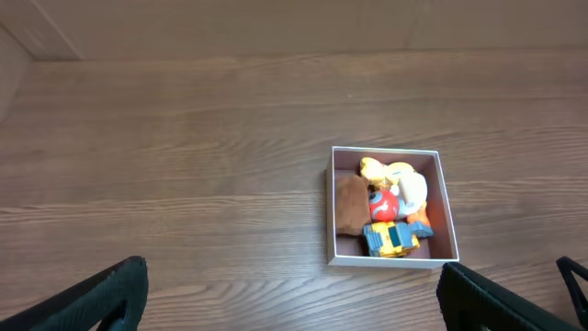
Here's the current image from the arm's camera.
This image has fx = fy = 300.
With the gripper camera fixed, should the yellow toy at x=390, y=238 be shifted right or left to centre it horizontally?
Answer:
Left.
Toward which side of the image, left or right, must the red ball move to be horizontally centred?
Answer:
Left.
Is the red ball narrow enough for the fingers, given they open to 79 millimeters?
Answer:
Yes.
